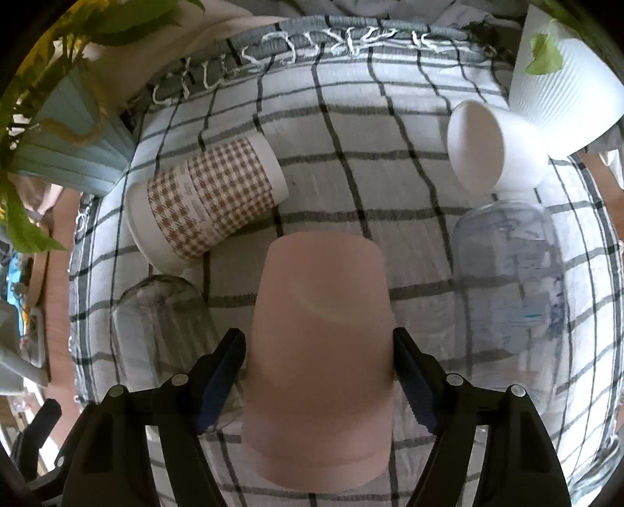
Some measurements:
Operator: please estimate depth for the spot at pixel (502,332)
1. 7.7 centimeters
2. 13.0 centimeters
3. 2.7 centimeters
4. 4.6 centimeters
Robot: 1. 7.7 centimeters
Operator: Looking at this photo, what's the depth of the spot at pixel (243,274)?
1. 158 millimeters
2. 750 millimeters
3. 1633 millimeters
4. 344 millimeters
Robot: 1. 158 millimeters
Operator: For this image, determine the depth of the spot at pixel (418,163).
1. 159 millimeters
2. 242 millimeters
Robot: 1. 159 millimeters
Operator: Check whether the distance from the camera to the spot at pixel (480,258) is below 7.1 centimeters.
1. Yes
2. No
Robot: 2. No
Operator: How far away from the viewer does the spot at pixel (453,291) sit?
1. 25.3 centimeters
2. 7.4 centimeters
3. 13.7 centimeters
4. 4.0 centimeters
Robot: 3. 13.7 centimeters
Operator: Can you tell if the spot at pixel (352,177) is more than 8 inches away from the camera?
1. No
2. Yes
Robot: 1. No
